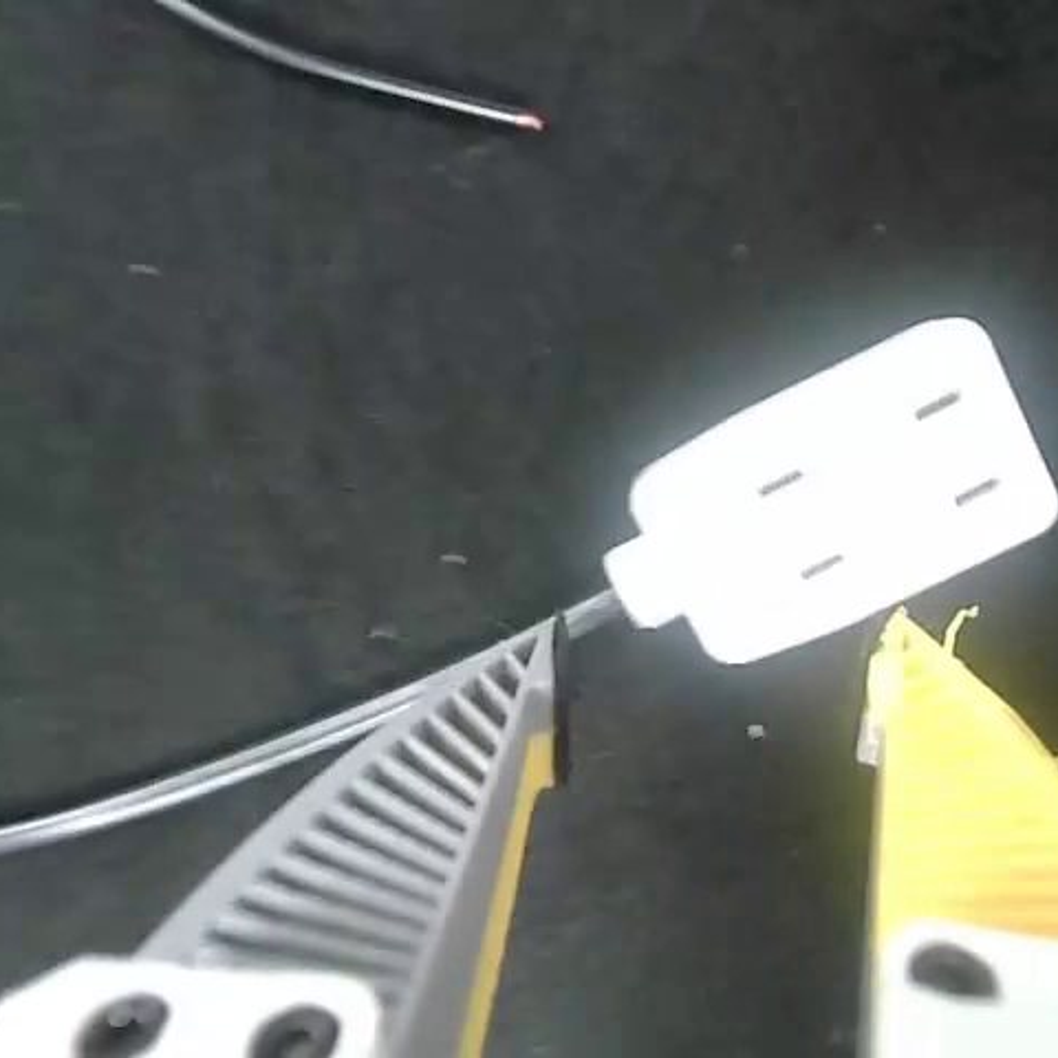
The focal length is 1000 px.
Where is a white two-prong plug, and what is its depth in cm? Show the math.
Pixel: (891, 472)
Endpoints: (622, 601), (1020, 410)
Apparent size = sqrt((1020 - 622)^2 + (601 - 410)^2) = 441 px
Actual size: about 6.3 cm
Distance = focal length * actual size / apparent size = 1000 * 6.3 / 441 = 14.3 cm
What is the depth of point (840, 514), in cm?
14.2
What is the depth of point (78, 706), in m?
0.156
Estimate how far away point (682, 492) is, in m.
0.146
